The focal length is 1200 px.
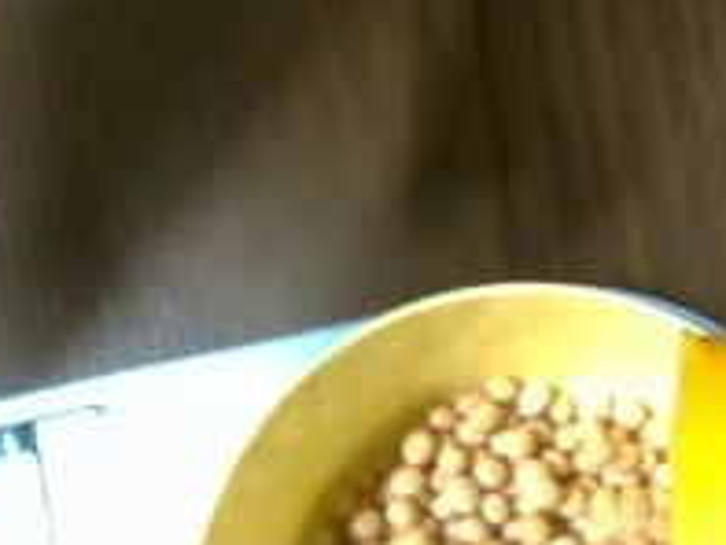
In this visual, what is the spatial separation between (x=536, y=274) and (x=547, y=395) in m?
0.059

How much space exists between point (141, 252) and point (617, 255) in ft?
0.383

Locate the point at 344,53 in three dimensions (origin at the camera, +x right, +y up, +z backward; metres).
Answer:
(-0.003, 0.055, -0.317)

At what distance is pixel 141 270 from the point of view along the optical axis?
1.026ft

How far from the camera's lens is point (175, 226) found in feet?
1.030

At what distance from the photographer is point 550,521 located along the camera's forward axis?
238 millimetres

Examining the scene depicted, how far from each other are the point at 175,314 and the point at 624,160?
0.385 ft

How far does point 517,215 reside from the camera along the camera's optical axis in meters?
0.303

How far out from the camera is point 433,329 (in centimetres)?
22.3

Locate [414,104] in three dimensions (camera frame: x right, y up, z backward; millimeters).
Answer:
(15, 42, -312)

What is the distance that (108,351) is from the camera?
1.017 ft

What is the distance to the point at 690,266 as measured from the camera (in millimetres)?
294

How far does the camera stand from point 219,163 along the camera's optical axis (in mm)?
316

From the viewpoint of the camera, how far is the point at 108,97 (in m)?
0.323

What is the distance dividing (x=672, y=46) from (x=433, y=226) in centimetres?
7.8

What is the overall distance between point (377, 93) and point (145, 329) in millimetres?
81

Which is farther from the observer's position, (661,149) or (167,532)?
(661,149)

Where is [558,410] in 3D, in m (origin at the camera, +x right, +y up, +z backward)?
(0.041, -0.029, -0.247)

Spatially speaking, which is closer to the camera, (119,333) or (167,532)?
(167,532)
